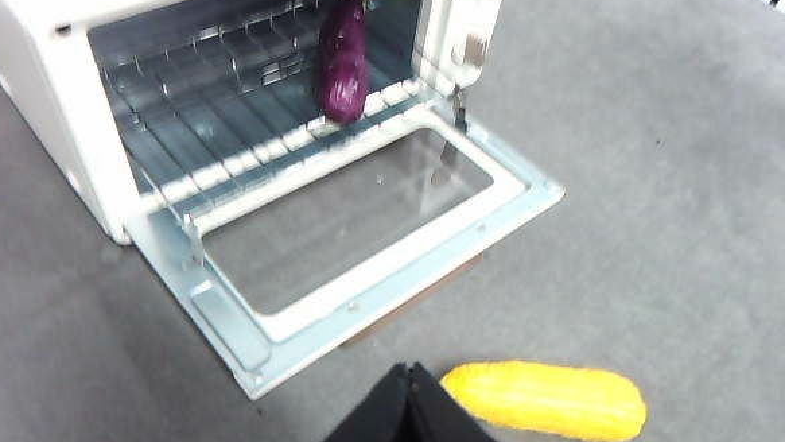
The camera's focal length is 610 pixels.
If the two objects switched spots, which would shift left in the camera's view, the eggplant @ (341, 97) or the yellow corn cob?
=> The yellow corn cob
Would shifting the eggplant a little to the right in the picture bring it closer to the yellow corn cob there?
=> Yes
